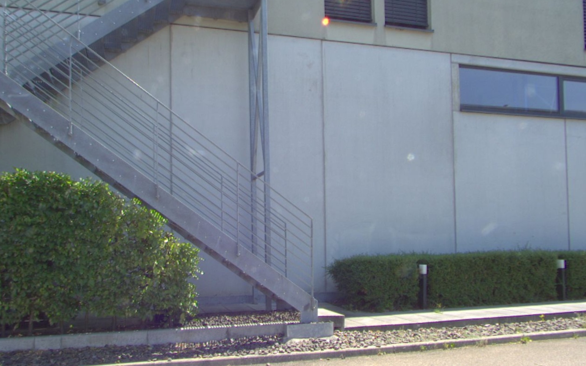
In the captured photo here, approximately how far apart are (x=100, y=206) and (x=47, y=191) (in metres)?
0.60

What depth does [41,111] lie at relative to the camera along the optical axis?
5.14 metres

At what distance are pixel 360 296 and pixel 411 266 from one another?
97cm

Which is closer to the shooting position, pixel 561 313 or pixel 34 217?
pixel 34 217

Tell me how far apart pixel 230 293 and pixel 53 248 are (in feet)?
11.8

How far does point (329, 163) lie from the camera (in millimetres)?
8895

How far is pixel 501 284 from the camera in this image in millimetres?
8458

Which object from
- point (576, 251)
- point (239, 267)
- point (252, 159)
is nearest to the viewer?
point (239, 267)

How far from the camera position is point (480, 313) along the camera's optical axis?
7475 millimetres

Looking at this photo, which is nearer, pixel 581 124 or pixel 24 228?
pixel 24 228

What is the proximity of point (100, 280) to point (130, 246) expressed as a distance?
52cm

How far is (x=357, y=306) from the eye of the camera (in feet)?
25.7

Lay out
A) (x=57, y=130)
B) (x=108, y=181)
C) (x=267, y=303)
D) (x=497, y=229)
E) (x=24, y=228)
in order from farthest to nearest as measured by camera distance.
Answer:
(x=497, y=229)
(x=267, y=303)
(x=108, y=181)
(x=57, y=130)
(x=24, y=228)

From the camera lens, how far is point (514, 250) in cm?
876

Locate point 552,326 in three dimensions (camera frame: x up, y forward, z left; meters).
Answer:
(-2.07, 7.15, -3.82)

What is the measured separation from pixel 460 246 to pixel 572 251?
9.25 feet

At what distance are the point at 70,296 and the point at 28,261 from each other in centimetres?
61

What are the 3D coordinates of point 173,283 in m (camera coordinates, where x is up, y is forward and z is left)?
(-1.18, 5.43, 1.46)

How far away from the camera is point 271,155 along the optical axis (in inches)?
304

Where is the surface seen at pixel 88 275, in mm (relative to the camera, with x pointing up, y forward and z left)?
(-1058, 5185, 2442)

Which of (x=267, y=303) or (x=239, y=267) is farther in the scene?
(x=267, y=303)

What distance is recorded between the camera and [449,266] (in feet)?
26.5

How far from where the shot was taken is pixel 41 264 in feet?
16.1
